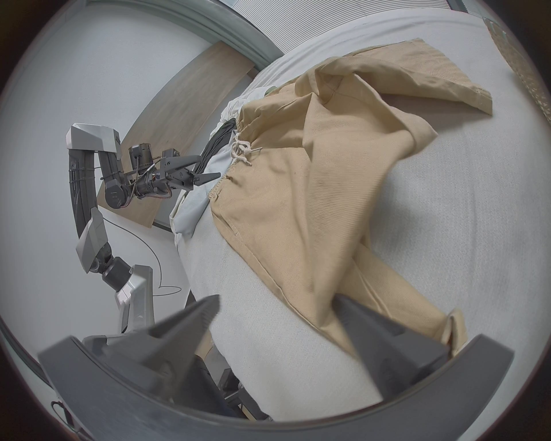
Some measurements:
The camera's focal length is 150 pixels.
* **the spot at (x=178, y=218) observed depth:** 0.41 metres
* **the spot at (x=234, y=301) vs the spot at (x=284, y=302) depth delta:** 0.05 metres
* **which farther the spot at (x=163, y=299) or the spot at (x=261, y=130):** the spot at (x=163, y=299)
